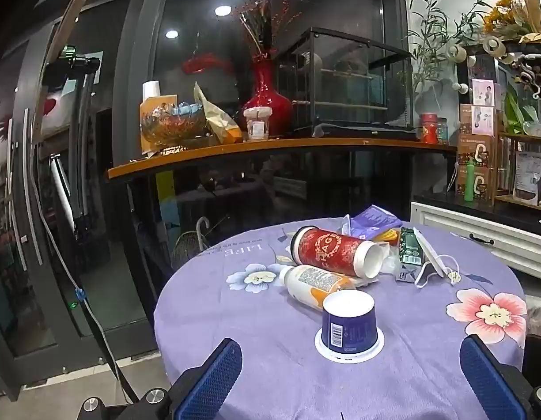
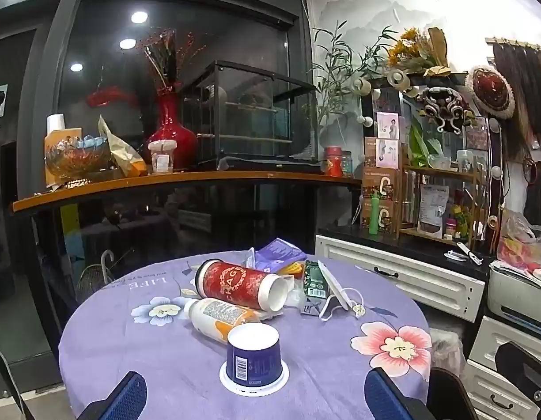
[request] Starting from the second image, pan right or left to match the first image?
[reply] Left
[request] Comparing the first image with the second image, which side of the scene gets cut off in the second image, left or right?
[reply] Left
